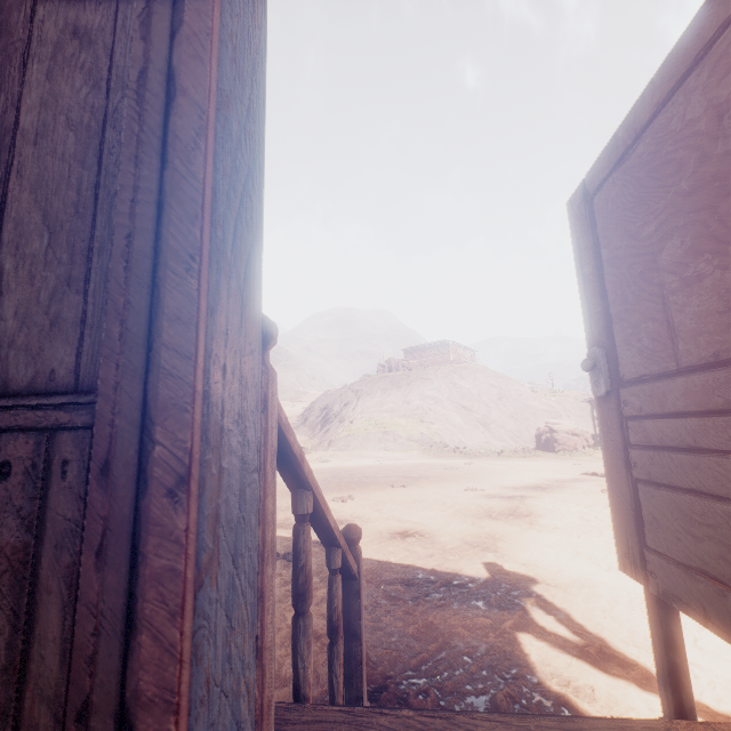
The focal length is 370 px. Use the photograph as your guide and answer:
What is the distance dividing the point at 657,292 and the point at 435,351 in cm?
5402

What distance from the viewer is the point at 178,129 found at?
0.58m

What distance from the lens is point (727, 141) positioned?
120 cm

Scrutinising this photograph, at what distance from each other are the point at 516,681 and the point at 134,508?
3.15 metres

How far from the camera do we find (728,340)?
1.23m

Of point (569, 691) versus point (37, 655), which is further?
point (569, 691)

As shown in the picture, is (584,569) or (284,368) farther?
(284,368)

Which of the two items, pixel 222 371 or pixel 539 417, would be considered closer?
pixel 222 371

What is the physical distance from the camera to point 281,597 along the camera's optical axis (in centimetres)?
393

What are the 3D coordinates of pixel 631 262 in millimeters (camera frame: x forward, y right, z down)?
(1734, 1260, -491)

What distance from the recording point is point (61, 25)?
77cm

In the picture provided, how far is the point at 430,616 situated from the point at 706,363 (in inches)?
127

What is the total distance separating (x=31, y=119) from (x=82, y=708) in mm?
1017

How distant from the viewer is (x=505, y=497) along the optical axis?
8.31 m

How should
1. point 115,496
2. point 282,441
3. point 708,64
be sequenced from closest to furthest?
point 115,496
point 282,441
point 708,64

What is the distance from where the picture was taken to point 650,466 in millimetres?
1674

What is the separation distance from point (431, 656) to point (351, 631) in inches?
50.8

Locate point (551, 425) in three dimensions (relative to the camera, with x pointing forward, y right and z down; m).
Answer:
(24.41, 12.39, 4.00)

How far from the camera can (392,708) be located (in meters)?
0.99

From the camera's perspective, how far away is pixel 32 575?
1.75 feet

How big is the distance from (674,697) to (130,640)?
257 cm

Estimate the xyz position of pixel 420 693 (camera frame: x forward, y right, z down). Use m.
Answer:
(2.43, 0.37, 2.18)

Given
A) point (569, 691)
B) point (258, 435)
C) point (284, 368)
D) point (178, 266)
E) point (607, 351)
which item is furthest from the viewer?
point (284, 368)
